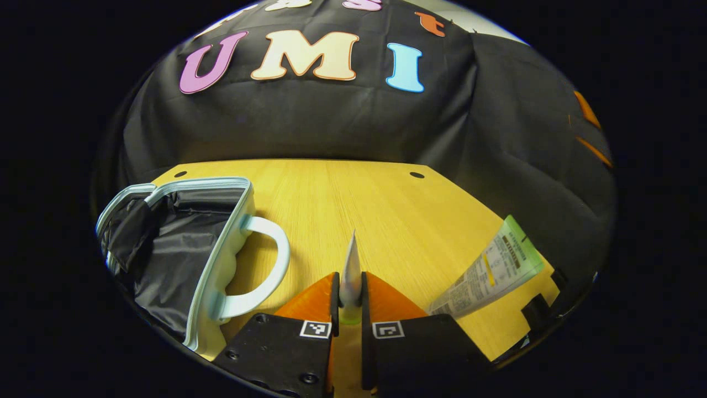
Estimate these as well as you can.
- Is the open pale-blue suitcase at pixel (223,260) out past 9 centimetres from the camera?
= yes
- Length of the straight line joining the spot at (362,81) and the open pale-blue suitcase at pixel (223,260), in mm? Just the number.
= 643
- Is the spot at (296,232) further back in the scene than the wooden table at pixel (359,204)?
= no
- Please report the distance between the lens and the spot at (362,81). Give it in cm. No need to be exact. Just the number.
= 47
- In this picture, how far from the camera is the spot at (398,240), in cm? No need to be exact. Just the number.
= 29
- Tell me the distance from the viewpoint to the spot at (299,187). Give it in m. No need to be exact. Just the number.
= 0.41
